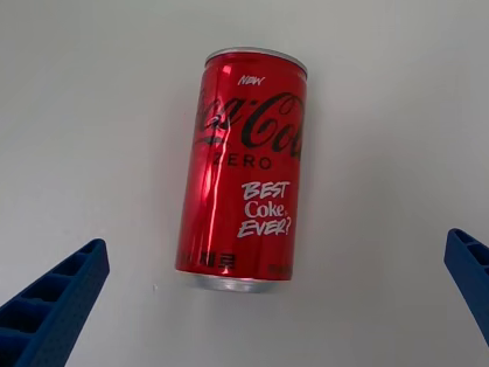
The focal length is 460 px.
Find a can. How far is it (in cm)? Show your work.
Pixel: (243, 168)
Opposite edges: (232, 290), (253, 49)
Span in the image = sqrt((253 - 232)^2 + (290 - 49)^2) = 242 px
True span ≈ 10.2 cm
Distance = focal length * true span / span in the image = 460 * 10.2 / 242 = 19.4 cm
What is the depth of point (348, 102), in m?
0.26
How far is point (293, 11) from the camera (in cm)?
27.2
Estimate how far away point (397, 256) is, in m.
0.24
